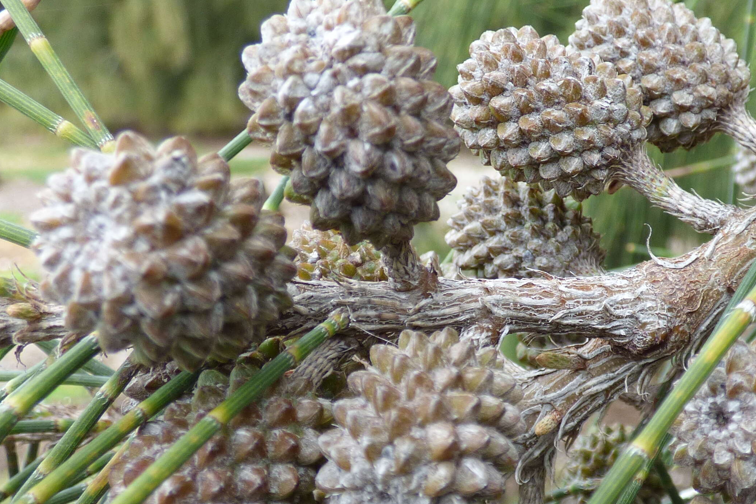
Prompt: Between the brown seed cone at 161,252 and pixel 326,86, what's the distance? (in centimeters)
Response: 1.7 centimetres.

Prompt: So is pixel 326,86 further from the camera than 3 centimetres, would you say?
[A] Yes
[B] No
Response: [A]

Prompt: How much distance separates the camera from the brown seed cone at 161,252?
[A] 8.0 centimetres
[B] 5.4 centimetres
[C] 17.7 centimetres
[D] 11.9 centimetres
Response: [A]

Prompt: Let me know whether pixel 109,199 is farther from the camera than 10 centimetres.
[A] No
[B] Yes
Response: [A]

